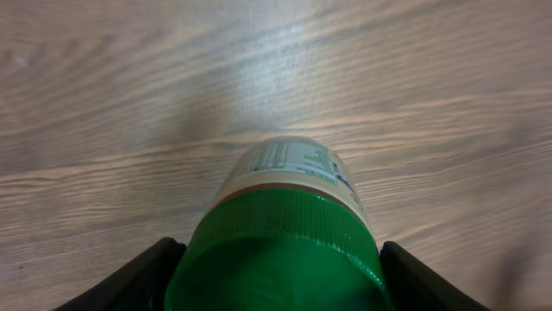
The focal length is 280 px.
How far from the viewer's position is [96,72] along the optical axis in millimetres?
283

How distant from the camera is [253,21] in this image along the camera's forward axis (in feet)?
0.967

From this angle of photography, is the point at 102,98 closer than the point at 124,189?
Yes

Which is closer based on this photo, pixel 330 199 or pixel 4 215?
pixel 330 199

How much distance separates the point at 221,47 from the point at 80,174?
0.204 m

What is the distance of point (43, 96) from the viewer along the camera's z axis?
0.921 ft

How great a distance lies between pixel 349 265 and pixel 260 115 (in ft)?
0.841

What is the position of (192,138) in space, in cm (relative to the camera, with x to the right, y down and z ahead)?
(-9.5, -1.9, 31.1)

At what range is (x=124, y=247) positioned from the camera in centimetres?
32.5

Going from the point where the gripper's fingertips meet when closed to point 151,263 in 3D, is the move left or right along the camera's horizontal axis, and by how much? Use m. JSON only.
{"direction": "left", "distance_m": 0.034}

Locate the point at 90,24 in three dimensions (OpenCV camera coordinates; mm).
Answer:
(-185, -130, 274)

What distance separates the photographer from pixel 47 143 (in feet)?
0.952

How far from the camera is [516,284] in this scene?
0.421m

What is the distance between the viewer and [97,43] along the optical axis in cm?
27.8

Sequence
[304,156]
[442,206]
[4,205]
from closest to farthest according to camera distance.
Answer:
[304,156], [4,205], [442,206]

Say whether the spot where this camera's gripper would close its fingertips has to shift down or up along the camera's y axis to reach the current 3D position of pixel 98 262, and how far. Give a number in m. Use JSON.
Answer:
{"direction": "down", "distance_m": 0.090}

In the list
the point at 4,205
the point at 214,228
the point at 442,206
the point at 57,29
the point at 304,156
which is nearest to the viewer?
the point at 214,228

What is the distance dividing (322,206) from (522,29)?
416mm

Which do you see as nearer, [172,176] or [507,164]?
[172,176]

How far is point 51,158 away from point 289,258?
32.9 centimetres

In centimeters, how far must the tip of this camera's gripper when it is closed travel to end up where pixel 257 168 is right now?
3.1

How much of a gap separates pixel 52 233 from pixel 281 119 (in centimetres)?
28.7

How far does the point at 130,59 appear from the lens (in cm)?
28.5

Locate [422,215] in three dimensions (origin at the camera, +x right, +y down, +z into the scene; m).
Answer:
(0.193, 0.080, 0.373)

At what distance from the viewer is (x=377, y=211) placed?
36.2 cm

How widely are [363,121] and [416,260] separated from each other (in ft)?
0.895

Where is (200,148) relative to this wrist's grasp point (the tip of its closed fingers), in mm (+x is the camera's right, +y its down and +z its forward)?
(-86, -42, 219)
